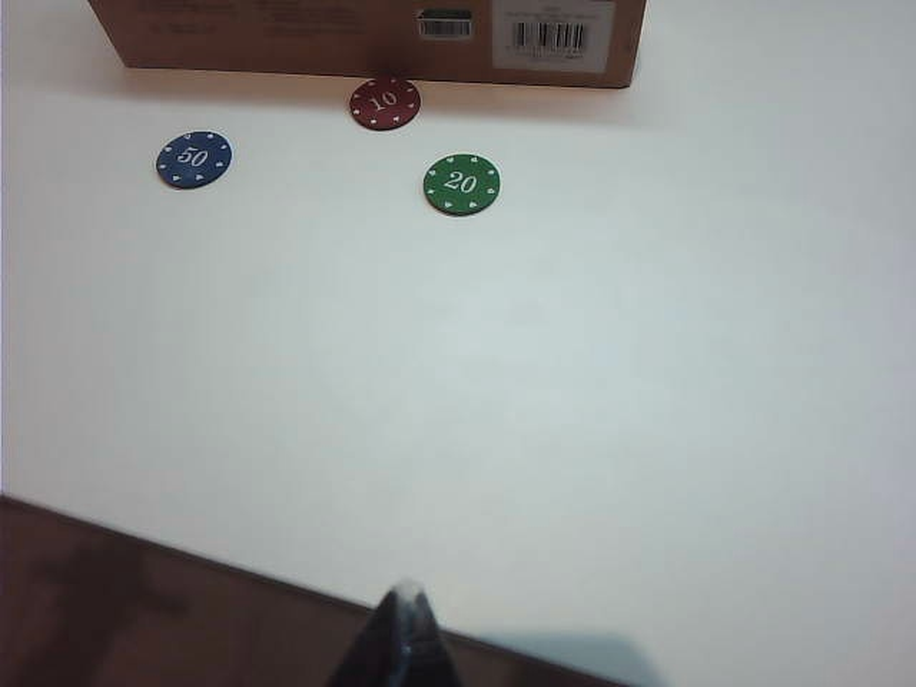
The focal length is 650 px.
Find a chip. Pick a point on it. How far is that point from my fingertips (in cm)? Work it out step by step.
Where the fingertips would meet: at (405, 595), depth ~ 9.6 cm
Chip: at (195, 158), depth ~ 34.3 cm
Forward = object depth - fingertip depth = 34.3 - 9.6 = 24.7 cm
Right of the fingertips ~ -13.3 cm
Down from the fingertips ~ -13.4 cm
Distance = sqrt(forward**2 + right**2 + down**2) = sqrt(24.7**2 + (-13.3)**2 + (-13.4)**2) = 31.1 cm
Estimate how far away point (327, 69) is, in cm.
36.9
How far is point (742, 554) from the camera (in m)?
0.24
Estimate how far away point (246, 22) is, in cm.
34.9
